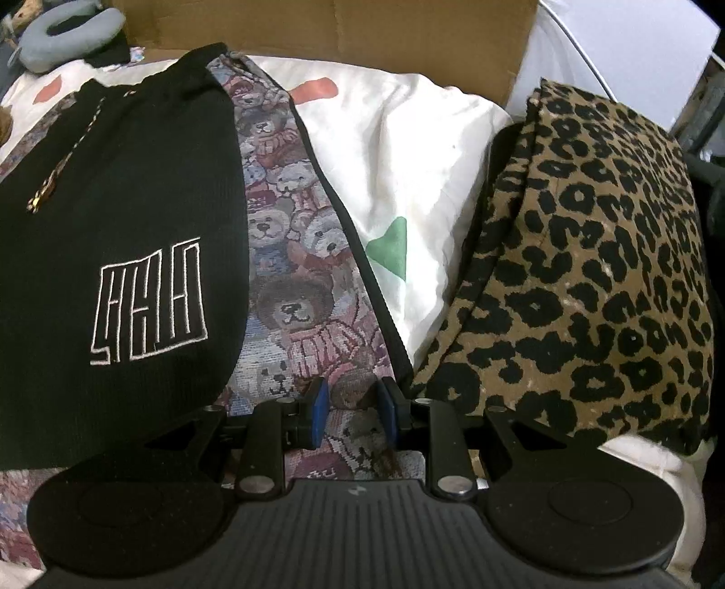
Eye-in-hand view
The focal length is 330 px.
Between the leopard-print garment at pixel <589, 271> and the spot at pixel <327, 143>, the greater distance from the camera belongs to the spot at pixel <327, 143>.
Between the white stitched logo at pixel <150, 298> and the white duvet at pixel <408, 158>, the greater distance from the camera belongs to the white duvet.
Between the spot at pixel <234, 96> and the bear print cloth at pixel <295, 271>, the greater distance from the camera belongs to the spot at pixel <234, 96>.
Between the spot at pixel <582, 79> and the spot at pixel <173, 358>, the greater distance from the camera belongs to the spot at pixel <582, 79>.
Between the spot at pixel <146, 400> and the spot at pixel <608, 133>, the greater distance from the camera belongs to the spot at pixel <608, 133>.
